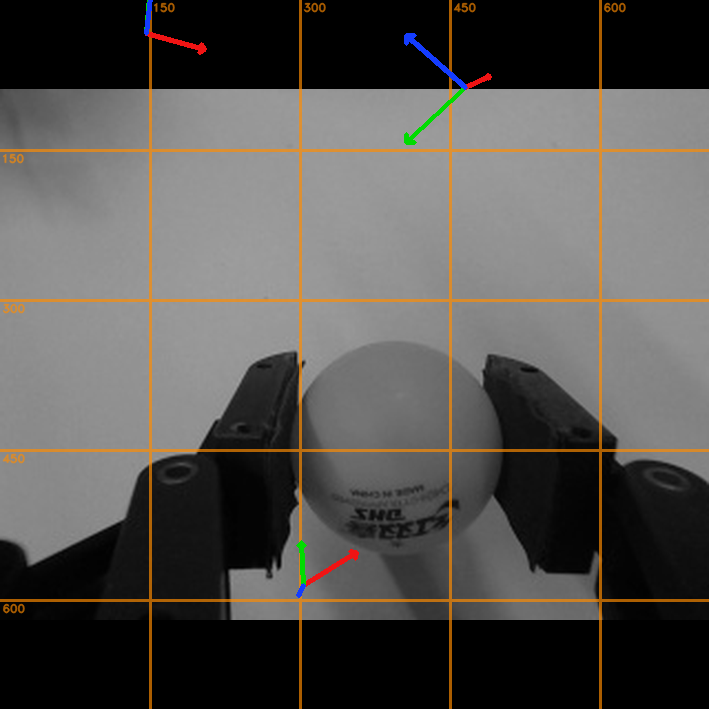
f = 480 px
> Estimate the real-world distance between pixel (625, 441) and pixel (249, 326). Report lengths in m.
0.119
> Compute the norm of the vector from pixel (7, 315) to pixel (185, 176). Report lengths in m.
0.085
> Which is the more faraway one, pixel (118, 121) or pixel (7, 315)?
pixel (118, 121)
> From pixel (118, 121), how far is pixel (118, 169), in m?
0.032
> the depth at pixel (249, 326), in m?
0.162
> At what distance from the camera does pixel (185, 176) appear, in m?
0.195
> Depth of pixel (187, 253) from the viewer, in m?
0.177
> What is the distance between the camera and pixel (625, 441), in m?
0.136
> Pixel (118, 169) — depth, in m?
0.200
